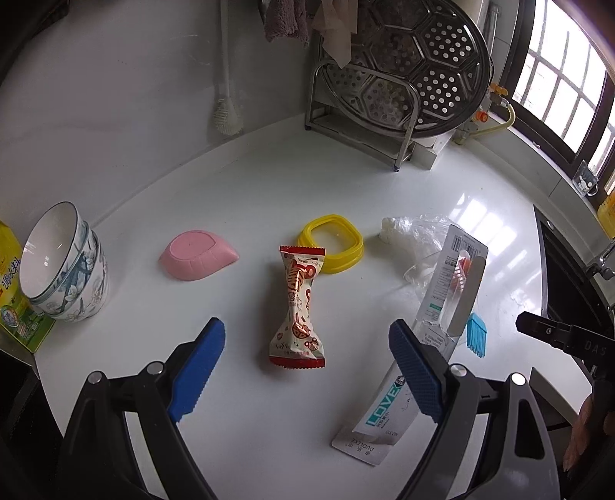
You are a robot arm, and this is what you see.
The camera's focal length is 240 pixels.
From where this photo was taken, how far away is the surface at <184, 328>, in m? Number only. 0.206
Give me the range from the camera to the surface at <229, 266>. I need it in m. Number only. 0.252
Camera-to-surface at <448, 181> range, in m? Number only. 0.403
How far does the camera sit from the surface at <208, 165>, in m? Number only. 0.331
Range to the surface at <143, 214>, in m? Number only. 0.278
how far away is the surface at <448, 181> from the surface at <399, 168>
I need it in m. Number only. 0.114
